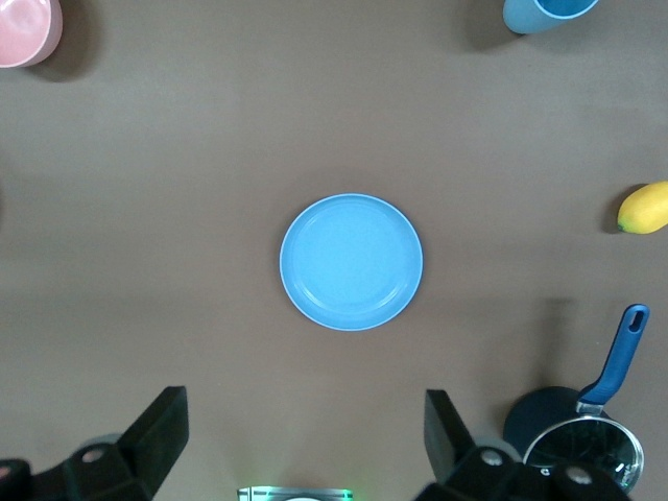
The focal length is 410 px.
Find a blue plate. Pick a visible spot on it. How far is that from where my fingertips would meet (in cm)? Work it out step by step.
Where the fingertips would meet: at (310, 399), depth ≈ 16.4 cm
Blue plate: at (351, 251), depth ≈ 57.5 cm
Ahead = object depth − fingertip depth = 57.5 − 16.4 = 41.1 cm
Right of the fingertips ≈ 3.1 cm
Down from the fingertips ≈ -6.1 cm
Straight-line distance = √(ahead² + right² + down²) = √(41.1² + 3.1² + (-6.1)²) = 41.7 cm
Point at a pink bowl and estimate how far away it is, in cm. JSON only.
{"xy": [31, 23], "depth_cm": 51.0}
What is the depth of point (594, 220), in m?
0.57
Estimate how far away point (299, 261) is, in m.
0.57
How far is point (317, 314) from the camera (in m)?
0.59
